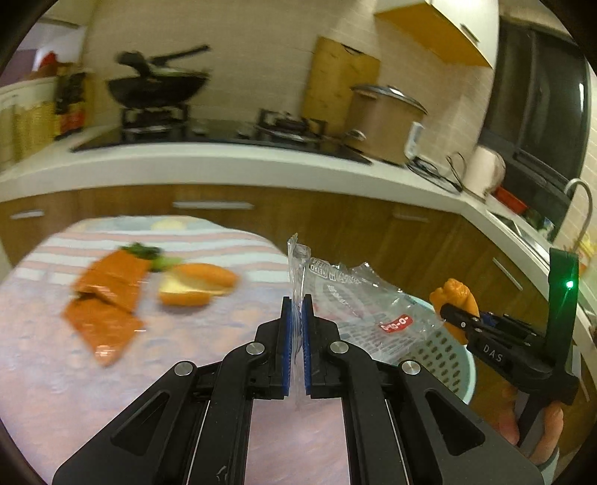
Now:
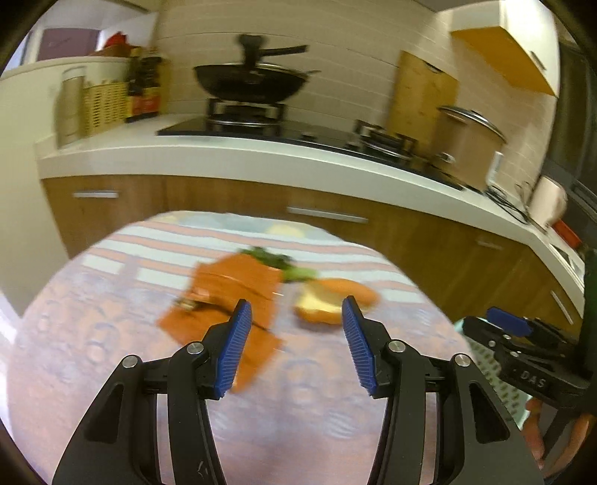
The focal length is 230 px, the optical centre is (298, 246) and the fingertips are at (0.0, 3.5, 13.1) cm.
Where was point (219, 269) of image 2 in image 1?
[102, 266]
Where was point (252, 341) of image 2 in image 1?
[119, 323]
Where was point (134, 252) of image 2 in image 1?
[51, 260]
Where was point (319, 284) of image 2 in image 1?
[181, 270]
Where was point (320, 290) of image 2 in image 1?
[183, 275]
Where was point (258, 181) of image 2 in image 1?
[155, 183]
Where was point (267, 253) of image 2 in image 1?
[141, 247]
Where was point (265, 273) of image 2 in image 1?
[134, 265]
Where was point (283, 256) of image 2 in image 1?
[154, 248]
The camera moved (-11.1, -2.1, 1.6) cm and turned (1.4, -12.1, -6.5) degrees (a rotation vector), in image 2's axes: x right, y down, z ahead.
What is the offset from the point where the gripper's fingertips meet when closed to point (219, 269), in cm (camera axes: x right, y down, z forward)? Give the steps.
Match in image 1: (102, 266)
Lens distortion: too large to triangulate
Depth by eye: about 21.5 cm
Right of the camera: about -7.7 cm
Down from the camera: about 2.2 cm
Offset = (right, down, depth) - fingertips = (-7.7, 2.2, 21.5) - (0.0, 3.5, 13.1) = (-7.7, -1.3, 8.4) cm
Between the fingers? no
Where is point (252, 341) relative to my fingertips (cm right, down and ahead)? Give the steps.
Match in image 1: (119, 323)
Lens distortion: too large to triangulate
Depth by eye: about 19.5 cm
Right of the camera: about -4.2 cm
Down from the camera: about 8.6 cm
Offset = (right, down, depth) - fingertips = (-4.2, 8.6, 19.5) - (0.0, 3.5, 13.1) = (-4.2, 5.1, 6.4) cm
Between the fingers? no
